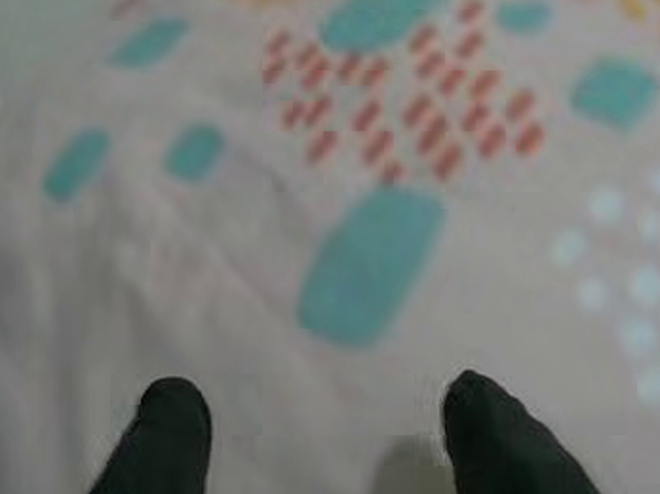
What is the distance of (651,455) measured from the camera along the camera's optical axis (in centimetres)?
12.7

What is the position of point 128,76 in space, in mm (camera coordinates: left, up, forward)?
(56, 47, 213)

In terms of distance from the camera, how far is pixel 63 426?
162 mm

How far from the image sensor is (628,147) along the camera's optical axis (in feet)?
0.516

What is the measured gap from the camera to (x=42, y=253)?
187mm

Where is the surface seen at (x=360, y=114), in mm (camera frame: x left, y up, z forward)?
(-6, 29, 174)

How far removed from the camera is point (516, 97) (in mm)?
167

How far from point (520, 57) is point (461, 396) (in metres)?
0.094

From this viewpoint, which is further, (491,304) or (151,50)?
(151,50)

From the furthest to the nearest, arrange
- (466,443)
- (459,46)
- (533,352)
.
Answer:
1. (459,46)
2. (533,352)
3. (466,443)

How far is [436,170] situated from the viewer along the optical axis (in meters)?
0.161

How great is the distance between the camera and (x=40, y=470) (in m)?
0.161

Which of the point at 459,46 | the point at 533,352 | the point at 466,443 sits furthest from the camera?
the point at 459,46

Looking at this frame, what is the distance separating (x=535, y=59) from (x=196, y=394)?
4.33 inches

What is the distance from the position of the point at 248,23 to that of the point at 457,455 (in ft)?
0.470

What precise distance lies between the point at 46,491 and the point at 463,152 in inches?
4.42

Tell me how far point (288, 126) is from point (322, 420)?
2.80 inches

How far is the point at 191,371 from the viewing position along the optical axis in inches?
6.04

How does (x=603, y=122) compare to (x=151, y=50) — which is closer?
(x=603, y=122)

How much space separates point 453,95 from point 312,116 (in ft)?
0.103

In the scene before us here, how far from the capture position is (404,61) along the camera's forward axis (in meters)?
0.180

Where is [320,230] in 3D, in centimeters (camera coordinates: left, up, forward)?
(0.2, 0.3, 15.9)

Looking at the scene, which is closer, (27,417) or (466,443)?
(466,443)
